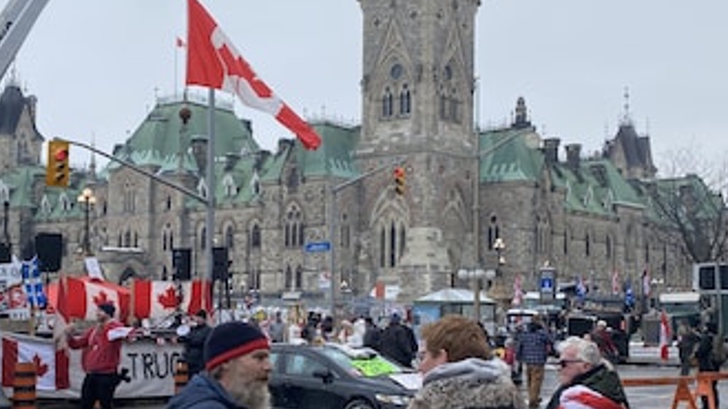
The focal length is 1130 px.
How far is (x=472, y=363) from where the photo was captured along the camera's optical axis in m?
4.28

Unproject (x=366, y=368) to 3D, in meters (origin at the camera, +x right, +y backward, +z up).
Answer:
(0.03, -17.23, -2.52)

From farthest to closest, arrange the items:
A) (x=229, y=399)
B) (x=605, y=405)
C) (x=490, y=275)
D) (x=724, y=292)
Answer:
1. (x=490, y=275)
2. (x=724, y=292)
3. (x=605, y=405)
4. (x=229, y=399)

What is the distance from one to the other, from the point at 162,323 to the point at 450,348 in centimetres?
2547

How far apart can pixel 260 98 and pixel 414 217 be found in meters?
54.3

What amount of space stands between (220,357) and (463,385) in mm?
936

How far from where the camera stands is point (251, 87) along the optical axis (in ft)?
82.4

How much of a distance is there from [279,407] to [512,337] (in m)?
16.4

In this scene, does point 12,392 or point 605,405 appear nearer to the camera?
point 605,405

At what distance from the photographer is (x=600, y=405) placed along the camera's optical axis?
6.18 m

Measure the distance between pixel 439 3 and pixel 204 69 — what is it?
192ft

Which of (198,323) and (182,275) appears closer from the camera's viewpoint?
(198,323)

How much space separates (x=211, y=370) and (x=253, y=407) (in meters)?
0.22

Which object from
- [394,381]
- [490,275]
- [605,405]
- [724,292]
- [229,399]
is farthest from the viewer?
[490,275]

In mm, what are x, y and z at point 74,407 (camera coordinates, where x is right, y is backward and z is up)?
(-5561, -21276, -3902)

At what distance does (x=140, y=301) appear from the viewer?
30.7m

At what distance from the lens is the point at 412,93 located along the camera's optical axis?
80.0 meters

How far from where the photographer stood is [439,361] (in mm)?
4698

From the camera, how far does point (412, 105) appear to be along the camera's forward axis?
80.1 metres

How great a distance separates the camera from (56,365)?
20768 mm

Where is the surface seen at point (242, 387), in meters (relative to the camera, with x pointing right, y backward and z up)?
(-0.47, -4.29, -0.71)

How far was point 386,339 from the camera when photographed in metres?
22.2

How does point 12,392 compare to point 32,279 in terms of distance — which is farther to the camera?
point 32,279
